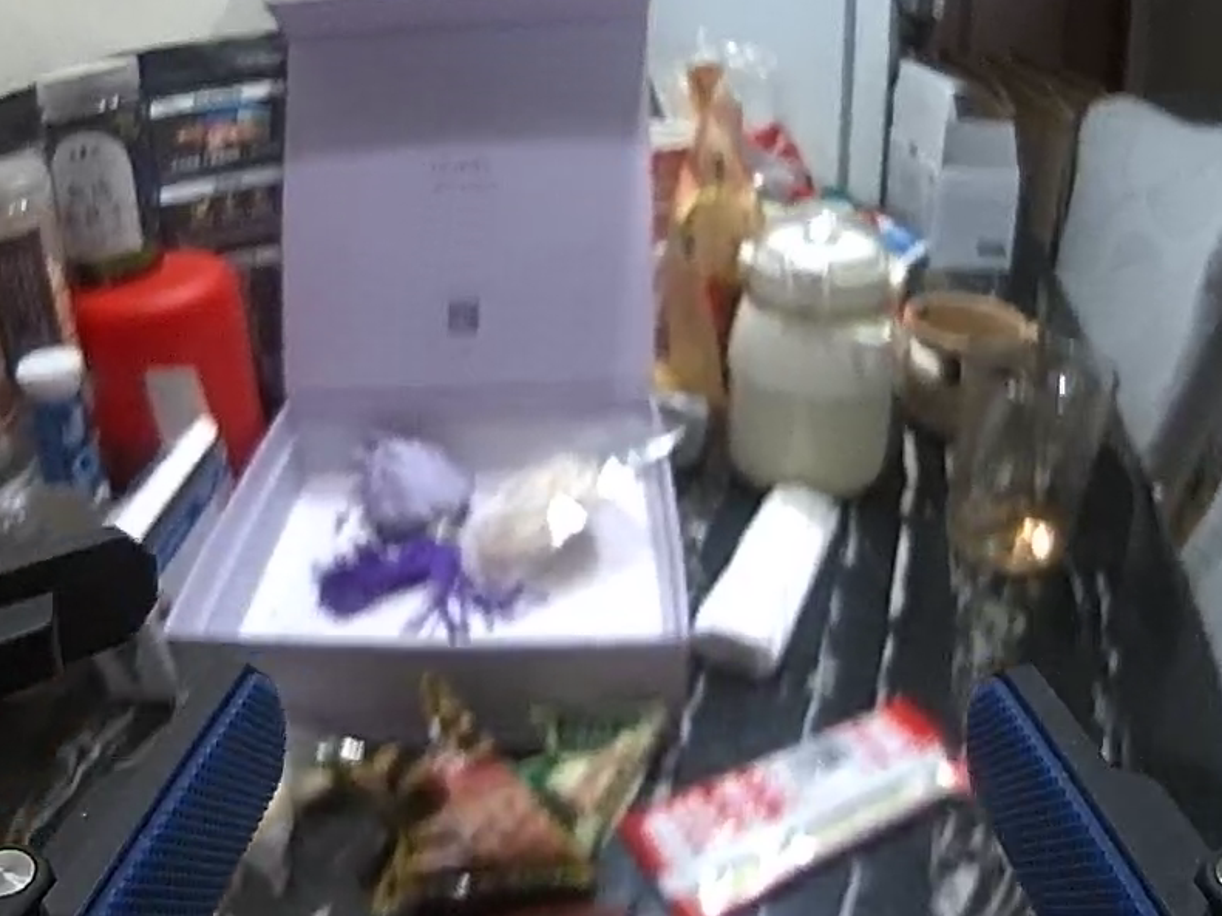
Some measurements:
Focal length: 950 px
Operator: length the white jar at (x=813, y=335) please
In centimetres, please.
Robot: 15.3 centimetres
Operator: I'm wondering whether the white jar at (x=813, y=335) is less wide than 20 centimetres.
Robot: yes
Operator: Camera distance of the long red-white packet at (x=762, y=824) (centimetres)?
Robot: 33.6 centimetres
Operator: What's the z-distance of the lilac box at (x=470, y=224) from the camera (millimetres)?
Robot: 547 millimetres
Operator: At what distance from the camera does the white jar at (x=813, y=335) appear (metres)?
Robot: 0.499 metres
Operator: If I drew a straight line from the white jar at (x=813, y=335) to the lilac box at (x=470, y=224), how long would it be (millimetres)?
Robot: 208 millimetres
